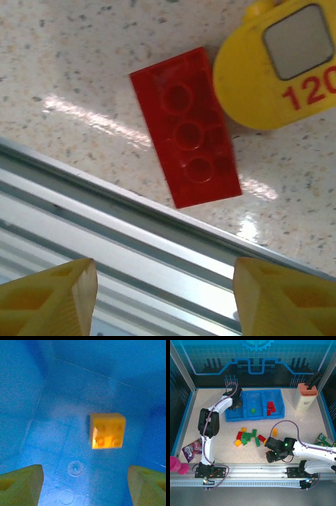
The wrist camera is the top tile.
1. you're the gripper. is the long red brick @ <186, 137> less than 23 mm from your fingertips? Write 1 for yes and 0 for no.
0
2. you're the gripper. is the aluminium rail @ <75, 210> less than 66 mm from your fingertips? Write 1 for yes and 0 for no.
0
